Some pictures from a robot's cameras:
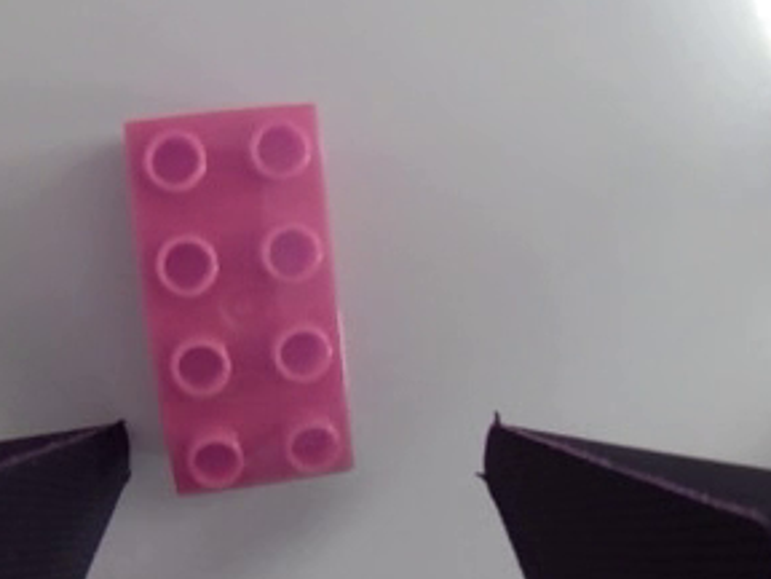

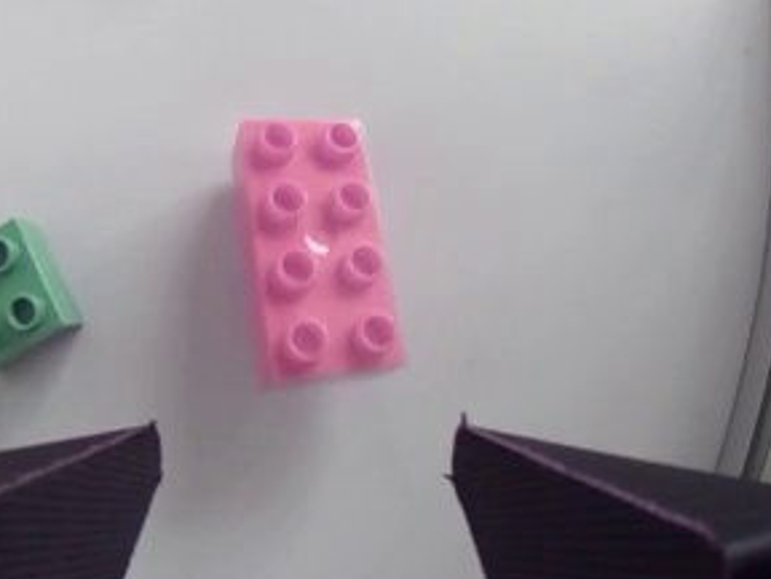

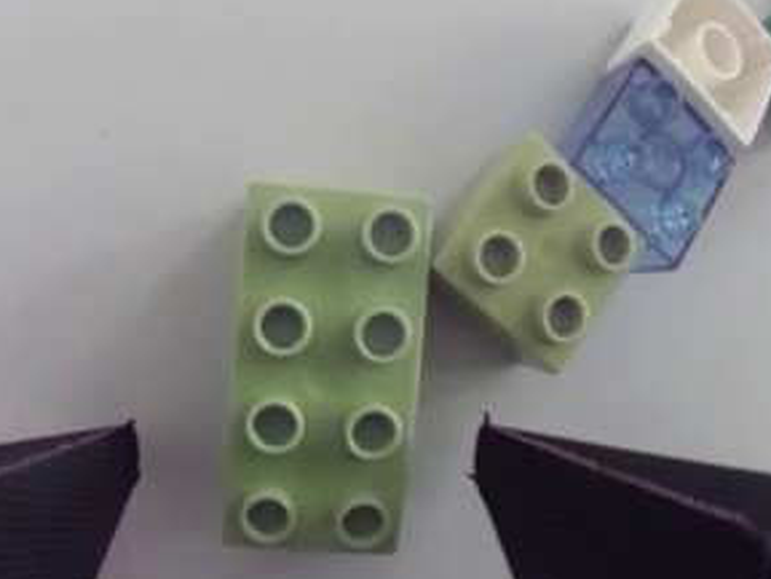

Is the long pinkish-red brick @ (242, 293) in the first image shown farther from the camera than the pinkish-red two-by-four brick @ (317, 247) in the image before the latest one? no
